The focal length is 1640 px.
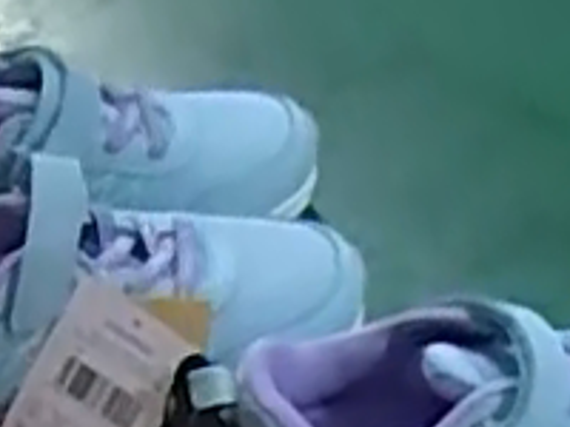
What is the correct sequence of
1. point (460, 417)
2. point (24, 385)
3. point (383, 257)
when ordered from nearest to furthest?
point (460, 417)
point (24, 385)
point (383, 257)

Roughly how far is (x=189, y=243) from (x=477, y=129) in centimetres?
17.0

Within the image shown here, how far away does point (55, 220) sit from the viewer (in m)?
0.52

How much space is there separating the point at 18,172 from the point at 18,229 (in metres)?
0.02

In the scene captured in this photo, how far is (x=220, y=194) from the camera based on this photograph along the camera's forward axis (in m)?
0.60

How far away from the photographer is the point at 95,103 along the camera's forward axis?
0.57m

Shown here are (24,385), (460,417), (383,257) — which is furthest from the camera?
(383,257)

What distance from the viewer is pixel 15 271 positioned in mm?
515

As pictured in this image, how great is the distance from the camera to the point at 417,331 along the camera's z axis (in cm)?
50.9

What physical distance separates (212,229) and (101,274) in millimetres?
53

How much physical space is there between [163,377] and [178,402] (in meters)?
0.02

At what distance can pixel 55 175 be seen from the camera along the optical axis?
53.2cm

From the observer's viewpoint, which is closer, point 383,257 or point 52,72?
point 52,72

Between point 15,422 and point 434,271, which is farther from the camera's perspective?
point 434,271

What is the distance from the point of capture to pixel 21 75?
0.57 meters

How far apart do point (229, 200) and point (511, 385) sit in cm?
16.3

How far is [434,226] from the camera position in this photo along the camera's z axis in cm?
63.6

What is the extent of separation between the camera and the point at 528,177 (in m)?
0.66

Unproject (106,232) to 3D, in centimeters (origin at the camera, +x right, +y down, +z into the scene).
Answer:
(-6.0, 0.6, 55.3)

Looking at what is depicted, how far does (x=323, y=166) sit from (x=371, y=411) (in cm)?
11.9

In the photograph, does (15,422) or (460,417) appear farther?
(15,422)

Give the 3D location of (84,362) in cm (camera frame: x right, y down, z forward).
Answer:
(-6.4, 4.8, 52.0)

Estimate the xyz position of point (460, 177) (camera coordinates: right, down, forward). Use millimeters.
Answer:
(68, -14, 657)
